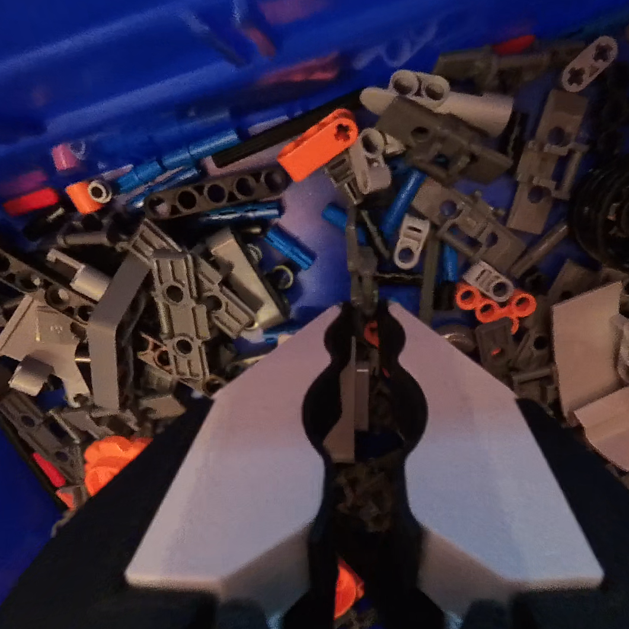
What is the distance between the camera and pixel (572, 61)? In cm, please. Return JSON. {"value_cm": 12.5}
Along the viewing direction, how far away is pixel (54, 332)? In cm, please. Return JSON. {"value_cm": 15.3}
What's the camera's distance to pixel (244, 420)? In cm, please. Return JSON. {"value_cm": 9.0}
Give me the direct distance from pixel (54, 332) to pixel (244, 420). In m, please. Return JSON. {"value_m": 0.091}
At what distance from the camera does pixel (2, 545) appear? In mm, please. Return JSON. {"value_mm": 163}
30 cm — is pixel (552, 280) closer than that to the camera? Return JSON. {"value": true}
